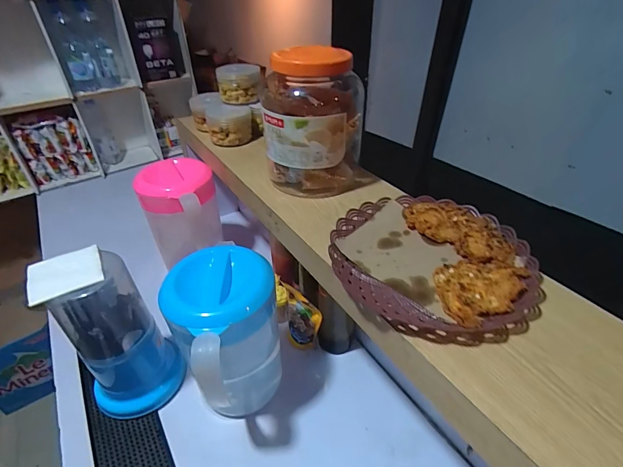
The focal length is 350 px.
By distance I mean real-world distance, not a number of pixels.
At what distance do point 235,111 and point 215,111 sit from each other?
0.05 meters

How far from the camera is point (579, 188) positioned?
75.66 inches

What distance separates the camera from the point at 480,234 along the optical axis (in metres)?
0.44

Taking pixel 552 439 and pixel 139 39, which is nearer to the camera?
pixel 552 439

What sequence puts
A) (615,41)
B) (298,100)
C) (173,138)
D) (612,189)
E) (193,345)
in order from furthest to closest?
(612,189)
(615,41)
(173,138)
(298,100)
(193,345)

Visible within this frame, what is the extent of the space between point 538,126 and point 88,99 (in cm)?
199.2

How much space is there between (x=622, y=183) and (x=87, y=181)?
250.7cm

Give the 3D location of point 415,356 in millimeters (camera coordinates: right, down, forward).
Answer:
(101, 120, 343)

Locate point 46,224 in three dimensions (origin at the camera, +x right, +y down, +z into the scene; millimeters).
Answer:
(-880, -30, 1165)

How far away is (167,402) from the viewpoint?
1.957 feet

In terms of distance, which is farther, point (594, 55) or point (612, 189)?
point (612, 189)

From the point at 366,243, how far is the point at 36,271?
0.44 metres

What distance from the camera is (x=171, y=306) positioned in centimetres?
43.9

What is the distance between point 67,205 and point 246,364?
3.377ft

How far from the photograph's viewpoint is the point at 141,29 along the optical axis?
3.438 ft

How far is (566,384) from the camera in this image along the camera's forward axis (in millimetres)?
312

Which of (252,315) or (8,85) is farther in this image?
(8,85)

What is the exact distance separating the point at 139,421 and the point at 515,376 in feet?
1.84

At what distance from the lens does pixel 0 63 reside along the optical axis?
1.00m

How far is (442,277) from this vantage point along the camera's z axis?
399 mm

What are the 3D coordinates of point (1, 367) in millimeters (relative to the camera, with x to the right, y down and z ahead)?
(-1103, 476, 1251)

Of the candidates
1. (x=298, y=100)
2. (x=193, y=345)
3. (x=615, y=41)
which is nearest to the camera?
(x=193, y=345)

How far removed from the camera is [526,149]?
1878 millimetres
